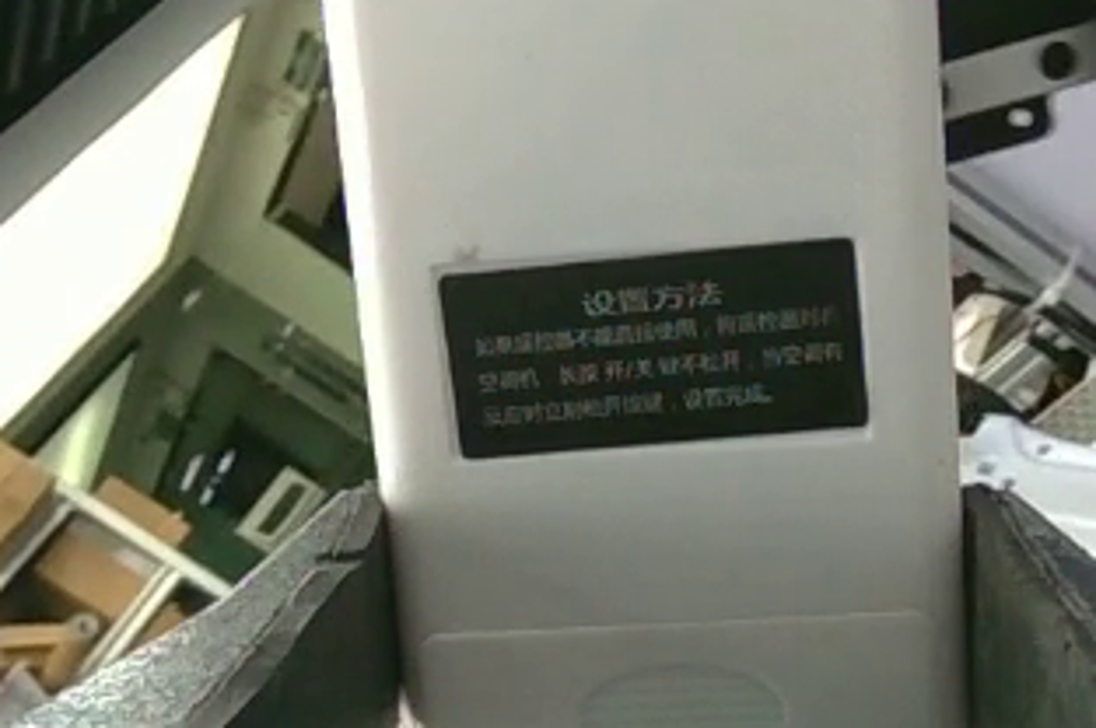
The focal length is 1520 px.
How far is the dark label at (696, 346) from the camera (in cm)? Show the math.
True span ≈ 3.5 cm
Edge pixels: (454, 367), (859, 332)
Span in pixels = √((859 - 454)² + (367 - 332)²) = 407 px
Distance from the camera = focal length · true span / span in pixels = 1520 · 3.5 / 407 = 13.1 cm
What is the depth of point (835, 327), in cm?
13.0
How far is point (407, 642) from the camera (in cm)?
13.8
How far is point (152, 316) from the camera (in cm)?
427.3
